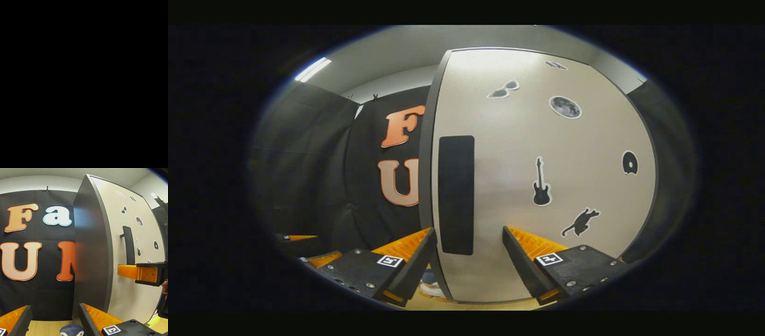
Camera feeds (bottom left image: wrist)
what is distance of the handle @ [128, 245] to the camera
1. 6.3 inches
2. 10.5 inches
2.

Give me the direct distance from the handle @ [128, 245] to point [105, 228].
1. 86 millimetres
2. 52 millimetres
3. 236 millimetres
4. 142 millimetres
1.

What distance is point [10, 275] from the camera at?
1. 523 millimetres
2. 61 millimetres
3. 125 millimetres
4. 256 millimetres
1.

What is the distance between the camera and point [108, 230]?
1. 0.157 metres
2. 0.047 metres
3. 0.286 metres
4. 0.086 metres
3.

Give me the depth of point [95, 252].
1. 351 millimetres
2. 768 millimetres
1.

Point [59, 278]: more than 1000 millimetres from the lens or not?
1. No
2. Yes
1.

